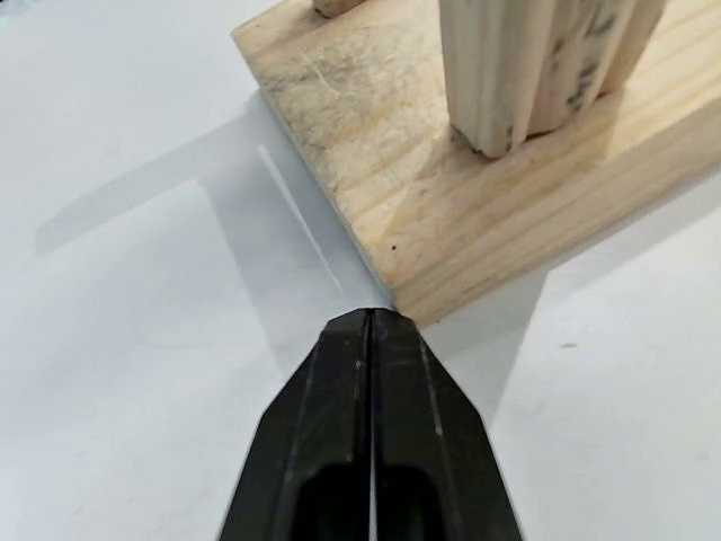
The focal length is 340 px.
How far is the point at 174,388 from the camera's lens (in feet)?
0.366

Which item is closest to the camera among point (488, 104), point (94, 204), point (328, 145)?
point (488, 104)

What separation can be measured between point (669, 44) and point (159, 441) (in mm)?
187

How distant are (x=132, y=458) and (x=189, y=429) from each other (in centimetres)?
2.0

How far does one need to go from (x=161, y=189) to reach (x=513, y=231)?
15.1 cm

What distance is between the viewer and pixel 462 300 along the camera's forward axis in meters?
0.101

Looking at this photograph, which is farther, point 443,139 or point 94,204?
point 94,204

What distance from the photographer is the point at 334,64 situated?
0.124m

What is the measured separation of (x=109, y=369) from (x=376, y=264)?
0.345 ft

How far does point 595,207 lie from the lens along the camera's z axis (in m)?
0.094

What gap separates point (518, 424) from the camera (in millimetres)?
88

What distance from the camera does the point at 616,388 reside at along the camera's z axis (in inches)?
3.42

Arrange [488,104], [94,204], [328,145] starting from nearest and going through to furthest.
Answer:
[488,104], [328,145], [94,204]

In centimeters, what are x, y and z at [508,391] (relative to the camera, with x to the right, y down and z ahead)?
(3.8, 2.6, 9.2)

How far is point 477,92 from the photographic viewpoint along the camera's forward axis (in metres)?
0.077

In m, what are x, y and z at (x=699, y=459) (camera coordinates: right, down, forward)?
(0.077, 0.038, 0.078)

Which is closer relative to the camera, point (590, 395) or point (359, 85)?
point (590, 395)

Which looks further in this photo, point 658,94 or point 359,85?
point 359,85

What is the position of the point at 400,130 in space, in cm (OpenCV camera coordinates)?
(1.0, -5.0, 10.4)

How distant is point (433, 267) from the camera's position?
84 mm

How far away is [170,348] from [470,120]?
0.385ft

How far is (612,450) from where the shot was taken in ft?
0.269

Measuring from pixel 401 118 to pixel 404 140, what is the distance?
1.0 cm
